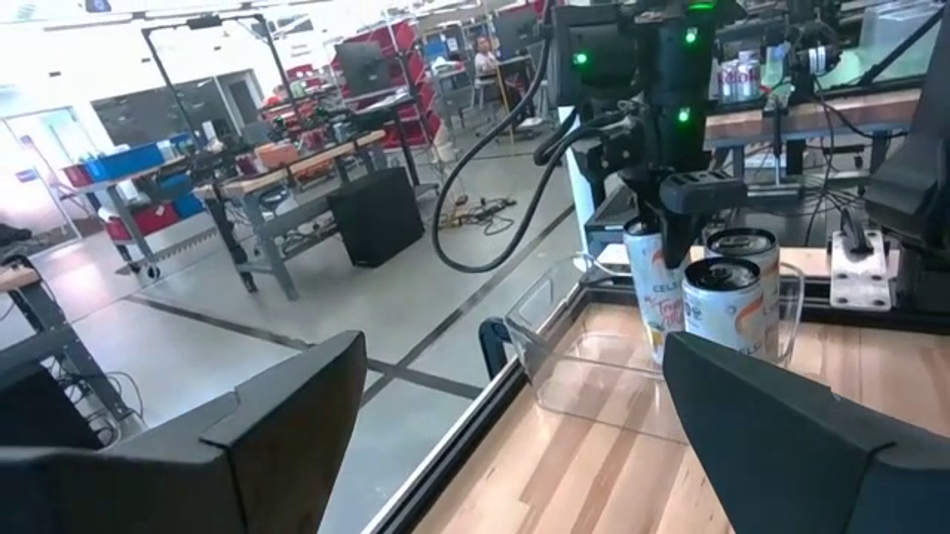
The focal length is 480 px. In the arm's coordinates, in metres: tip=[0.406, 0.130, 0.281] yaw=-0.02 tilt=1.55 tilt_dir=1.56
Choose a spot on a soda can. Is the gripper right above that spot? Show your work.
Soda can: pixel (658, 281)
Going straight down, the gripper lands: below the picture
Offset right in the picture ≈ 0.118 m
Offset up in the picture ≈ 0.306 m
Picture right, in the arm's axes = (cos(yaw), sin(yaw)) = (cos(-0.02), sin(-0.02)) = (1.000, -0.020)
Picture up, in the arm's axes = (-sin(yaw), cos(yaw)) = (0.020, 1.000)
Move = offset right * picture right + offset up * picture up = 0.118 * (1.000, -0.020) + 0.306 * (0.020, 1.000) = (0.124, 0.304) m
New position = tip + move = (0.406, 0.130) + (0.124, 0.304) = (0.530, 0.434) m
Distance to move = sqrt(0.124^2 + 0.304^2) = 0.328 m
Lined up (within 0.02 m)? 0.328 >= 0.02, so no
